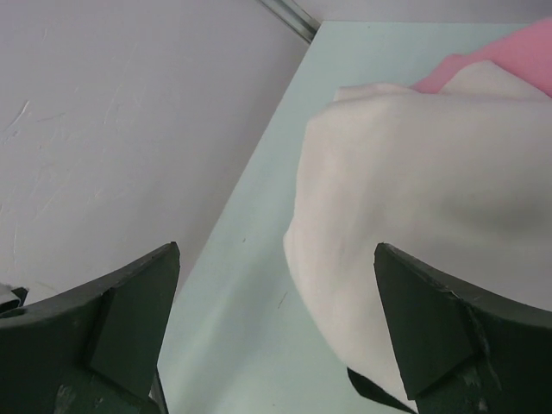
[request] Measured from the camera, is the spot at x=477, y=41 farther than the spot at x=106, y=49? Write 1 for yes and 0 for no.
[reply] 0
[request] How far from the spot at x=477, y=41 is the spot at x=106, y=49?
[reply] 48.4 cm.
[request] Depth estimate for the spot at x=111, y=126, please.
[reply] 53.6 cm.
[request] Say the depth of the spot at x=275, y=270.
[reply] 47.5 cm.
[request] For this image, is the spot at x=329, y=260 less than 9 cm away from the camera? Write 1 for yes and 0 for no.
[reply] 0
